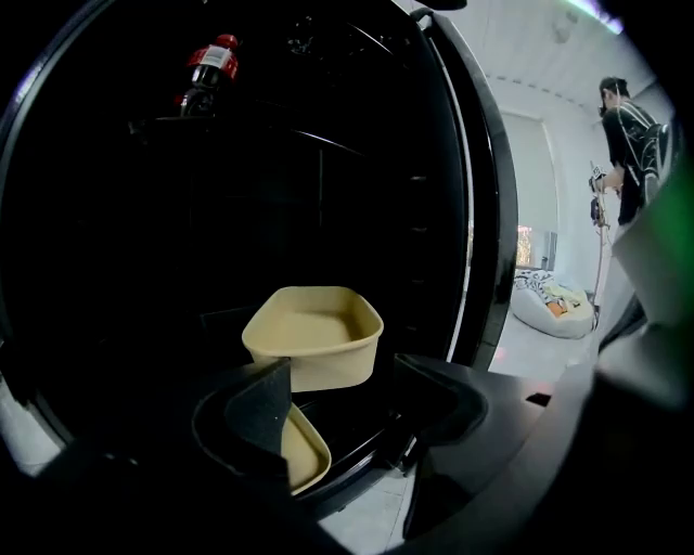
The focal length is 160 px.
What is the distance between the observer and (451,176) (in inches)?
5.19

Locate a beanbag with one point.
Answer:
(539, 314)

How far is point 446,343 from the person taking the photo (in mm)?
164

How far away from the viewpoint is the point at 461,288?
0.150m

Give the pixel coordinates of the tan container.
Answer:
[317,336]

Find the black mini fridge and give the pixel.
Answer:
[131,217]

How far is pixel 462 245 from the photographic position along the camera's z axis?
14.1 centimetres

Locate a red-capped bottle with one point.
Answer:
[207, 67]

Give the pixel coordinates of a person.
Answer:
(630, 120)
